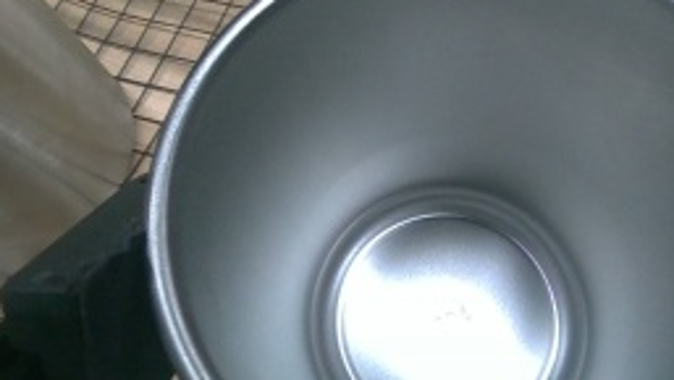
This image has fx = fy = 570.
**Question:** How far away from the viewer does the point at x=365, y=378 sit in inches?
**Answer:** 4.2

**Question:** Point to the steel cup.
**Answer:** x=449, y=321

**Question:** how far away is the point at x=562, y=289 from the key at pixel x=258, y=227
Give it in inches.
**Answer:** Key not visible

